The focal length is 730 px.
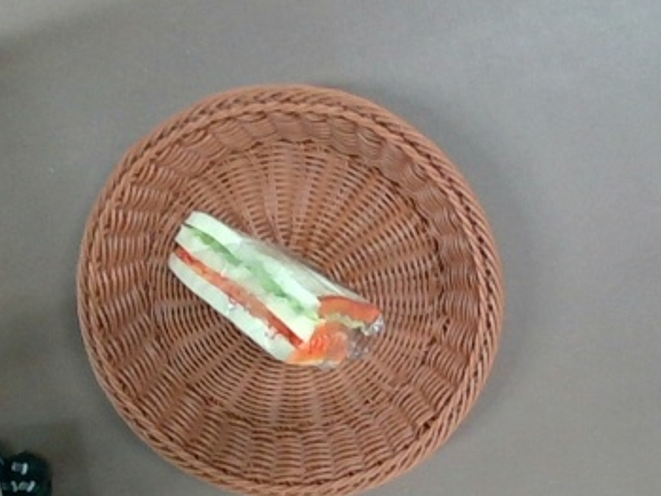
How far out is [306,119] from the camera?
49.1cm

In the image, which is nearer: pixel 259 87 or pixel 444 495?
pixel 259 87

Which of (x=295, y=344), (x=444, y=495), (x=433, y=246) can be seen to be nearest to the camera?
(x=295, y=344)

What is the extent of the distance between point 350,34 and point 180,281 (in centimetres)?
21.4

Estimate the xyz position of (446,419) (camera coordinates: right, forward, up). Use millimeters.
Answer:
(80, 498, -119)

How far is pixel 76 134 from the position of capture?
0.543 metres

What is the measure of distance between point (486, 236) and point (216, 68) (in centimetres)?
22.5

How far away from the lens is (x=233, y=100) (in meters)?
0.489

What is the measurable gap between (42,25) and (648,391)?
520 millimetres

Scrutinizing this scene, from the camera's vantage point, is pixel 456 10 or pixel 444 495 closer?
pixel 456 10

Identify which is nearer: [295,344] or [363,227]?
[295,344]

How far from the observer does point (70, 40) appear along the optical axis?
0.536 m

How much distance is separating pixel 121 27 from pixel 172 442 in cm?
29.9

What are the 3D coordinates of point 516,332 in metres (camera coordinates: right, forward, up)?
(0.139, 0.543, -0.064)

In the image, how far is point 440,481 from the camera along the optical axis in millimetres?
559

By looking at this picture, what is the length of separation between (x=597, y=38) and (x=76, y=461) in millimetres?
502

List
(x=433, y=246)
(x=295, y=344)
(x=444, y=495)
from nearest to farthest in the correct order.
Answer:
(x=295, y=344) < (x=433, y=246) < (x=444, y=495)

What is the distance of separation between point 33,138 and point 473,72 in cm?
32.2

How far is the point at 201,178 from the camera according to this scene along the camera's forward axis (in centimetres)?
51.6

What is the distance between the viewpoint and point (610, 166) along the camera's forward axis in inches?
20.68

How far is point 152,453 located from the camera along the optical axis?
1.864 ft

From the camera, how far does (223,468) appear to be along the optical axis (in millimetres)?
524

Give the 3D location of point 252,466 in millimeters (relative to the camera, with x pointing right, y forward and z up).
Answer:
(-57, 529, -161)
